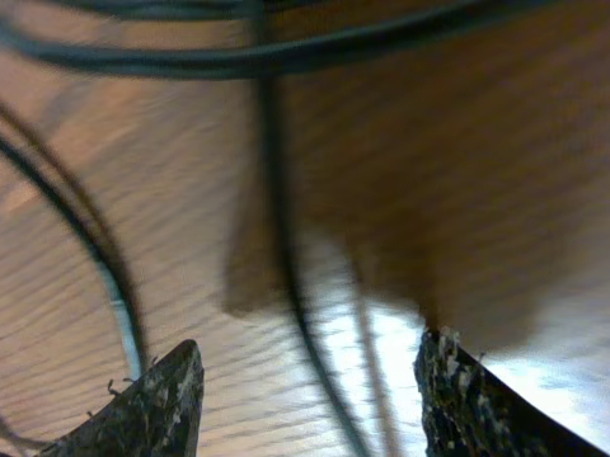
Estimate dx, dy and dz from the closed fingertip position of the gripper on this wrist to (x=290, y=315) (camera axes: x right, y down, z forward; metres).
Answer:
(-0.002, -0.012, 0.010)

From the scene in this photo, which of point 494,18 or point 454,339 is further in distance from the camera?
point 454,339

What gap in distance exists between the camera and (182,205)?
104mm

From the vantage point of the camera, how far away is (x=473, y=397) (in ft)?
0.23

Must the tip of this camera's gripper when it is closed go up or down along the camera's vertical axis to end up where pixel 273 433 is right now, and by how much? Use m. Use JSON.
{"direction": "down", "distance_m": 0.026}

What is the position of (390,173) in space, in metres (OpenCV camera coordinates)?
(0.018, -0.012, 0.087)

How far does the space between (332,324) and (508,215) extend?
0.05m

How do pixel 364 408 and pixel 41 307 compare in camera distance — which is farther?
pixel 41 307

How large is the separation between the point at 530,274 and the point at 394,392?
1.74 inches

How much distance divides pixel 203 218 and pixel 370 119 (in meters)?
0.05

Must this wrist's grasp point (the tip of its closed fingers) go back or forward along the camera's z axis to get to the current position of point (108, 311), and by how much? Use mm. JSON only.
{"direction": "forward", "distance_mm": 28}

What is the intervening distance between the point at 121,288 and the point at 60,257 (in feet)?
0.07

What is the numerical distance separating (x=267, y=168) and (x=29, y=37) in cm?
6.9

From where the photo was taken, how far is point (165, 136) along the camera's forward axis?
0.324 feet

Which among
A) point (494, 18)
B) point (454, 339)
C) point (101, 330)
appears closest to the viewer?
point (494, 18)

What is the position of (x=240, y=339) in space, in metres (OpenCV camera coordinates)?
(-0.018, 0.030, 0.112)

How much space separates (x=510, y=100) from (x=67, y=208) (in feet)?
0.37

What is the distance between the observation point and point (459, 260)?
0.09 metres

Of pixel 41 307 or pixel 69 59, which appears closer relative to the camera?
pixel 69 59

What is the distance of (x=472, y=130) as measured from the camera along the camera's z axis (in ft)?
0.26

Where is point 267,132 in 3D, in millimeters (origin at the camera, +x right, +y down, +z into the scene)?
(-8, -21, 91)

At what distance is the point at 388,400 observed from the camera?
0.10 meters

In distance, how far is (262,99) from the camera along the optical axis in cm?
8.9

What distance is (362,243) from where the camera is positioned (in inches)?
3.68

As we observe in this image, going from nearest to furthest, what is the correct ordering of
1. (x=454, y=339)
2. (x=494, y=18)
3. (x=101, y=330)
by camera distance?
(x=494, y=18), (x=454, y=339), (x=101, y=330)

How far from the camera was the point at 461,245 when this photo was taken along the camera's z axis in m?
0.09

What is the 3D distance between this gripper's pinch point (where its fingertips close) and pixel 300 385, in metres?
0.02
